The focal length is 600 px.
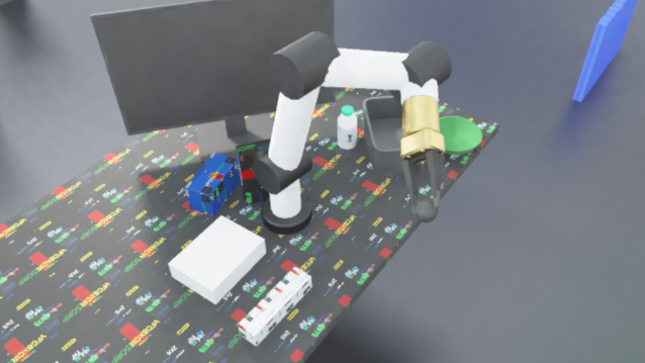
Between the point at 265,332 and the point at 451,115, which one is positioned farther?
the point at 451,115

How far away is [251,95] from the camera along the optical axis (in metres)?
1.569

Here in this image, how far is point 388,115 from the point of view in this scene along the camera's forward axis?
1.709m

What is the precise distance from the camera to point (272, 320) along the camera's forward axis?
121.2cm

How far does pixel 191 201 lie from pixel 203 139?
264mm

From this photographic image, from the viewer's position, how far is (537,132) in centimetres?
271.5

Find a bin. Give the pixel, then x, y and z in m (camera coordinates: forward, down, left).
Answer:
(384, 133), at (1.666, -0.134, -0.175)

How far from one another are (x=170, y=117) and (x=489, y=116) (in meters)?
1.734

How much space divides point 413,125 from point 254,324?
0.503m

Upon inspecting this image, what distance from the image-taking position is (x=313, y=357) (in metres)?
1.935

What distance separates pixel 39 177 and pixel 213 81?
143.7 cm

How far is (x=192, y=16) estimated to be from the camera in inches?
54.32

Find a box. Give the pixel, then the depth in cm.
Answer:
(275, 305), 122.6 cm

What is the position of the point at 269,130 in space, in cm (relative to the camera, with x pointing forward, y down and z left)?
(167.6, -14.2, 14.9)

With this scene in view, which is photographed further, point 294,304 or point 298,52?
point 294,304

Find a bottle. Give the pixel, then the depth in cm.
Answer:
(347, 128), 157.9 cm

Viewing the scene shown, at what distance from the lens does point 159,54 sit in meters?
1.424

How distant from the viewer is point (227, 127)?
163.5cm

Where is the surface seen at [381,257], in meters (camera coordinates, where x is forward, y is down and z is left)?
(1.357, 0.172, -0.135)

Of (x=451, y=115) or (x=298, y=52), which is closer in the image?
(x=298, y=52)

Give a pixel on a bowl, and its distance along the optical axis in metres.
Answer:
[459,134], 1.649 metres
